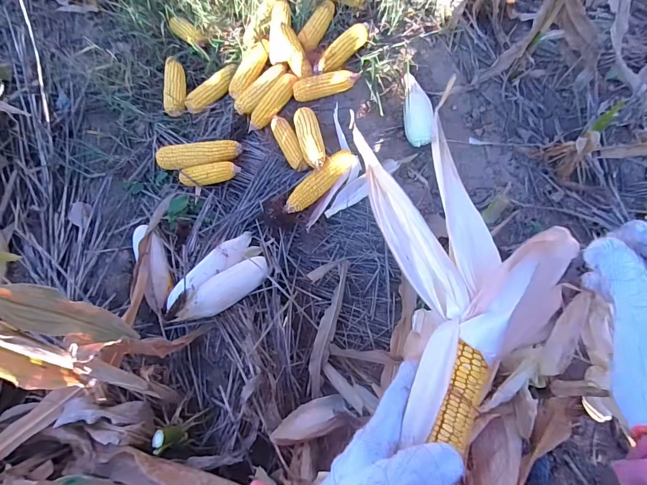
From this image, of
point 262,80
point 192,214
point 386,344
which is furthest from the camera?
point 262,80

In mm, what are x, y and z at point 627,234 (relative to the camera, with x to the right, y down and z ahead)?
(239, -6, 291)

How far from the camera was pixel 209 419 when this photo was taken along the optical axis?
27.70 inches

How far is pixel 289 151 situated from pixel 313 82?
194 millimetres

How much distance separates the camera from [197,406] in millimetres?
705

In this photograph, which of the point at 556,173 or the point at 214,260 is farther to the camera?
the point at 556,173

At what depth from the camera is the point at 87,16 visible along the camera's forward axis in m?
1.11

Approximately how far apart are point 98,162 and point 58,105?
0.672 ft

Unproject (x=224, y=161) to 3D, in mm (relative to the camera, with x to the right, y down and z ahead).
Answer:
(-232, -190, 870)

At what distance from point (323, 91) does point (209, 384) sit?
0.73 metres

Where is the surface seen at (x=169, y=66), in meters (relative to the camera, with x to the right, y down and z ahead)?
(-0.413, -0.472, 0.990)

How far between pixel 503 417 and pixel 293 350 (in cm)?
38.2

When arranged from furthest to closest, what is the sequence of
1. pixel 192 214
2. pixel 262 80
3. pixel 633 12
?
pixel 633 12 > pixel 262 80 > pixel 192 214

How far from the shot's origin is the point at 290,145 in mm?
870

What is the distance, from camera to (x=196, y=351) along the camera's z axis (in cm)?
73.3

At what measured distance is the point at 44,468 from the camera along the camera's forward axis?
58.9cm

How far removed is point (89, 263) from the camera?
2.607ft

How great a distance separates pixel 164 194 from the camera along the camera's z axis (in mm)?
894

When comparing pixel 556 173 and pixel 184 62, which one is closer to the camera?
pixel 556 173

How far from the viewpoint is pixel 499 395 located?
58.7 centimetres

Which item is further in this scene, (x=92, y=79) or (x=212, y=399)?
(x=92, y=79)

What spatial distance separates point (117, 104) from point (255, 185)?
44.6cm

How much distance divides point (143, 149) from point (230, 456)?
2.399 feet
